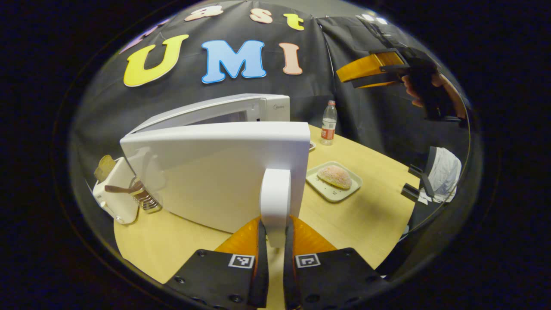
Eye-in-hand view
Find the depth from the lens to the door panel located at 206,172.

143 mm

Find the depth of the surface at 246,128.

118 mm

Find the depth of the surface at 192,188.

166 mm

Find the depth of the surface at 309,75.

800 mm

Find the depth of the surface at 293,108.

849 mm

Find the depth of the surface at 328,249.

71 mm

